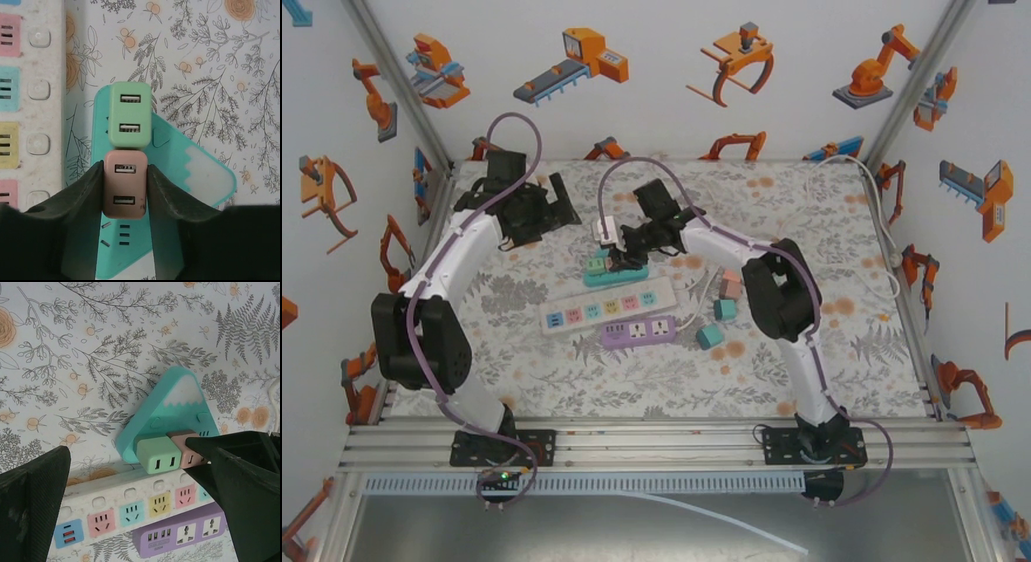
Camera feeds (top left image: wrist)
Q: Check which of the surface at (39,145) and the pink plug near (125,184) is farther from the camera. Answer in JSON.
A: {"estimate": "surface at (39,145)"}
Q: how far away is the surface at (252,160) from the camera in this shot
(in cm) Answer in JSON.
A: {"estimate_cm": 25.2}
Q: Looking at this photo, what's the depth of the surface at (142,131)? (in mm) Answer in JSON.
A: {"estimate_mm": 136}
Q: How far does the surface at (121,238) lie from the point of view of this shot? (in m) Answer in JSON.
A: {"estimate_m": 0.173}
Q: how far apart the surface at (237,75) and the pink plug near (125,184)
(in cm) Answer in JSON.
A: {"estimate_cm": 19.5}
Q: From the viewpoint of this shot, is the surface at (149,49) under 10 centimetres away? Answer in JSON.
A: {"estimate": false}
